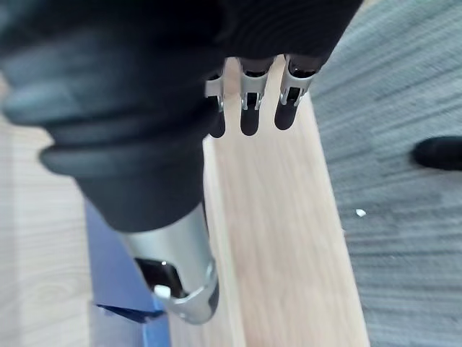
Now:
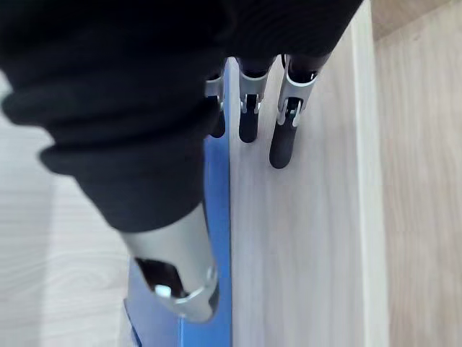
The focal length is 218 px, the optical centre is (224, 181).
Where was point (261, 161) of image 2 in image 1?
hidden
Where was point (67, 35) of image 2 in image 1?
on the gripper
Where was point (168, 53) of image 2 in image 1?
on the gripper
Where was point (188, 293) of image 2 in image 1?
on the gripper
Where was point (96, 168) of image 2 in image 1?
on the gripper
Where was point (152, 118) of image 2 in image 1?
on the gripper
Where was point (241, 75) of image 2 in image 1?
on the gripper
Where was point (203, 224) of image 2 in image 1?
on the gripper
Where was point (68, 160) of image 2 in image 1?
on the gripper
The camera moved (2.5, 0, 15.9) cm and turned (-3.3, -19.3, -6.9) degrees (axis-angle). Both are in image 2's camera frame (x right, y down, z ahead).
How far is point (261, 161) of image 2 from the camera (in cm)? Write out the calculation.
Match in image 1: hidden, so can't triangulate
Depth by eye ≈ 15.1 cm
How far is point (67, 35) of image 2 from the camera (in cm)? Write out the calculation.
Match in image 1: it moves with the camera, so can't triangulate
Depth by eye ≈ 3.4 cm
